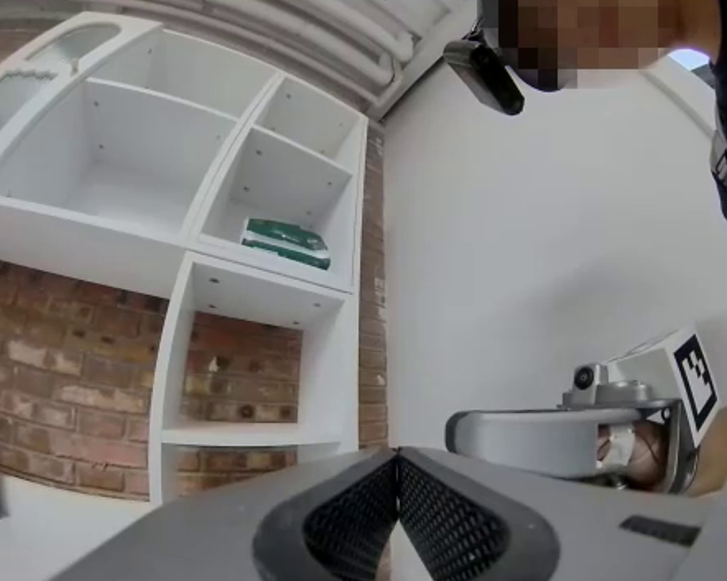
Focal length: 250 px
<question>Quick one: the spot at (456,318) nearer the lens than the green-and-white pack seen at (283,241)?
a. No b. Yes</question>
<answer>a</answer>
<question>How far does the spot at (249,413) lie from the point of view of this shot?
a. 116.9 cm b. 56.3 cm</question>
<answer>b</answer>
<question>What depth would a depth sensor at the camera report for the spot at (602,244)?
a. 8.6 cm b. 37.5 cm c. 17.9 cm d. 4.1 cm</question>
<answer>b</answer>
<question>Distance between the green-and-white pack seen at (283,241) and the spot at (278,483) please
a. 68.1 cm b. 43.4 cm</question>
<answer>b</answer>
<question>please estimate depth for the spot at (278,483)
a. 14.6 cm b. 6.8 cm</question>
<answer>b</answer>
<question>Using depth, how far is the spot at (296,488) from the spot at (194,326)?
a. 102.7 cm b. 163.4 cm c. 64.6 cm</question>
<answer>c</answer>
